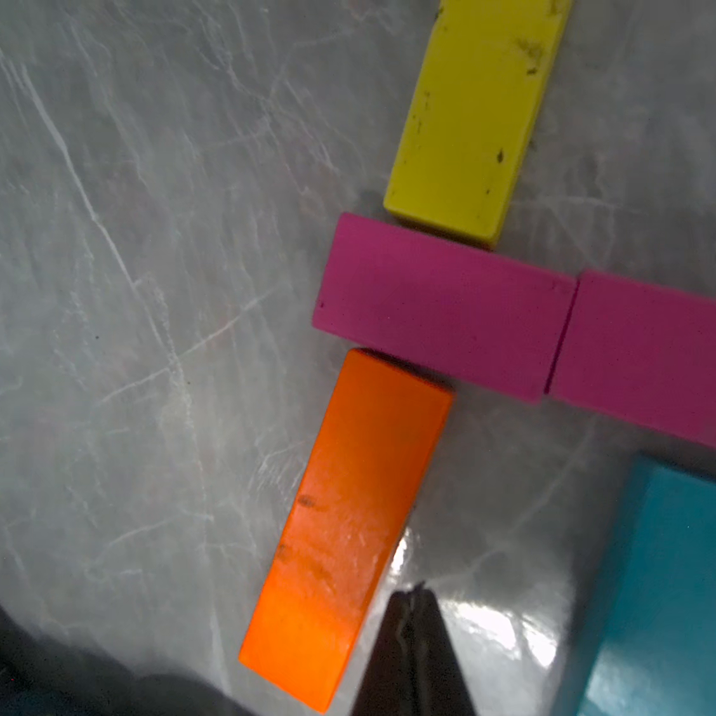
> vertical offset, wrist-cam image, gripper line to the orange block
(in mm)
up 7
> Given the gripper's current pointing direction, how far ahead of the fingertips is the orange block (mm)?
20
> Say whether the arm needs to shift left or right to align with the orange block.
left
